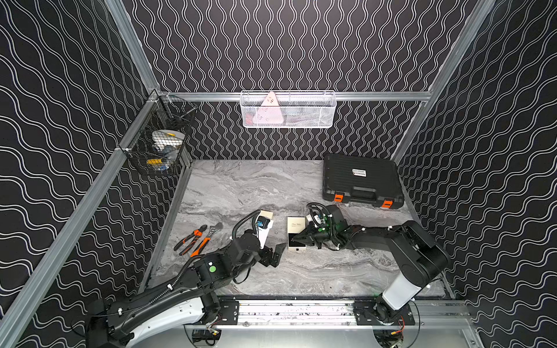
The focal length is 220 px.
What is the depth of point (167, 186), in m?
1.081
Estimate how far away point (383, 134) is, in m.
1.127
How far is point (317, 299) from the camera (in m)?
0.804
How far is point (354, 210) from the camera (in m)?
1.036
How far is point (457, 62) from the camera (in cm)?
82.5
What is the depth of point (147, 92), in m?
0.914
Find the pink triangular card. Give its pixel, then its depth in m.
(270, 112), 0.878 m
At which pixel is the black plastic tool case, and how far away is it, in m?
(346, 179), 1.065 m
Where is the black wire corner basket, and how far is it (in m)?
(155, 145), 0.846 m
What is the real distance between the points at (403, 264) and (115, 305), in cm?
62.6
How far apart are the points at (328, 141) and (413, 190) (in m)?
0.495
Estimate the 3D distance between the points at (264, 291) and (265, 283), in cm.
2.8
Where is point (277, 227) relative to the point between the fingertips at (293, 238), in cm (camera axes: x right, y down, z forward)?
-6.5, -2.7, 9.4
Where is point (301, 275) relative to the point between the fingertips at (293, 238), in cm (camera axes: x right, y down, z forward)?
3.2, 13.5, -3.3
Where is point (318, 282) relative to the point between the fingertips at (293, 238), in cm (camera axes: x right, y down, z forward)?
9.5, 15.3, -5.0
